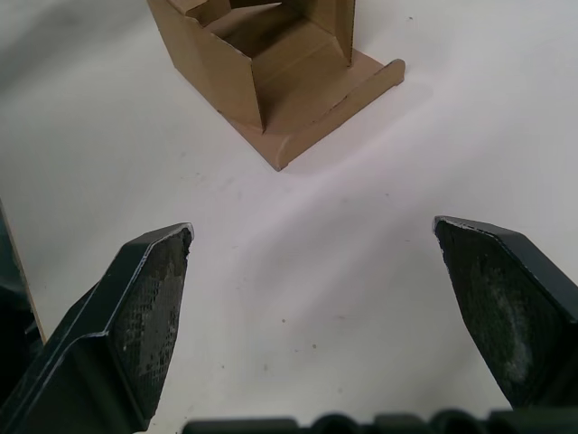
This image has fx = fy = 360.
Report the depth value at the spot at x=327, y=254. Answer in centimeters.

16.0

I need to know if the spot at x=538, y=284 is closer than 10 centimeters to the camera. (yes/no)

Yes.

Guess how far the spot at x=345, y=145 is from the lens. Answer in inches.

7.6

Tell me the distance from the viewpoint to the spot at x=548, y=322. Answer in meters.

0.061

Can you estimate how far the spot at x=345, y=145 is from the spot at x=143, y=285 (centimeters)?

14.7

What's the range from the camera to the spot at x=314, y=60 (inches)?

9.0

